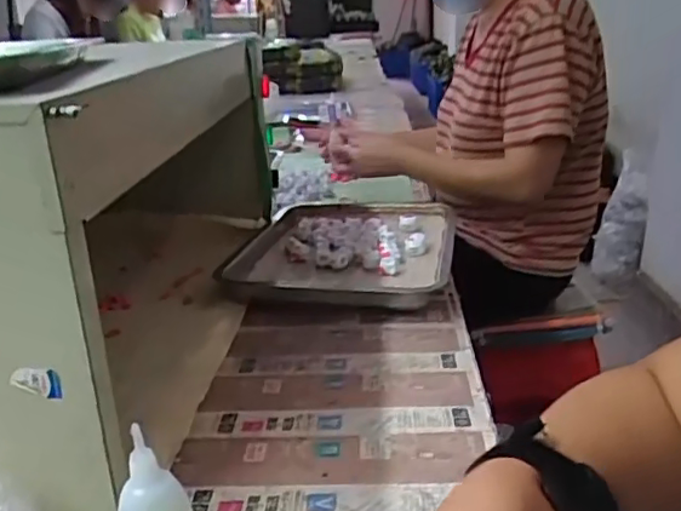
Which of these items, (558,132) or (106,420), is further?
(558,132)

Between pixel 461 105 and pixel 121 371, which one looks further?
pixel 461 105

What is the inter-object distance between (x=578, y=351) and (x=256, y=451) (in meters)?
0.646

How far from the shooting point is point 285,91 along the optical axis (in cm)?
135.9

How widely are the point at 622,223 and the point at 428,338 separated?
1.230 meters

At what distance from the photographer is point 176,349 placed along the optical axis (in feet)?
2.119

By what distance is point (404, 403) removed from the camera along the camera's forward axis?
55.5 cm

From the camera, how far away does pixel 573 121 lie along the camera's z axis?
0.804 m

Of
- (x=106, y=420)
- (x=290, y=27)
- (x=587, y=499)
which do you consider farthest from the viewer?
(x=290, y=27)

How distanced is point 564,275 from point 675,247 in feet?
2.920

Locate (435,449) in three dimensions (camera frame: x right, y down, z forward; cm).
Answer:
(7.0, 14.2, 50.2)

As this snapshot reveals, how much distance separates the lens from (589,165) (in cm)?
87.7

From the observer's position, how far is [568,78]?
2.475ft

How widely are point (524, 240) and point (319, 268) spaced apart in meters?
0.298

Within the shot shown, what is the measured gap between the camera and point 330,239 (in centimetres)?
83.4

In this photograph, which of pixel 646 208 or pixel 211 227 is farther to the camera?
pixel 646 208

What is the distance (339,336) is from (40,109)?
0.373m

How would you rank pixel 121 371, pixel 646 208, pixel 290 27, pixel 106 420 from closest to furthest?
pixel 106 420 < pixel 121 371 < pixel 290 27 < pixel 646 208

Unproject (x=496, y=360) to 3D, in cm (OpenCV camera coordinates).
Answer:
(23.2, 15.6, 102.1)

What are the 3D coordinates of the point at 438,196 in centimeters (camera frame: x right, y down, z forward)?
(12.8, -7.7, 90.0)

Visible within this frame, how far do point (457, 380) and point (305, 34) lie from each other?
104.5 centimetres

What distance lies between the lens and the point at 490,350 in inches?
39.86

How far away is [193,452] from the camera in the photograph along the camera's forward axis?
519 millimetres
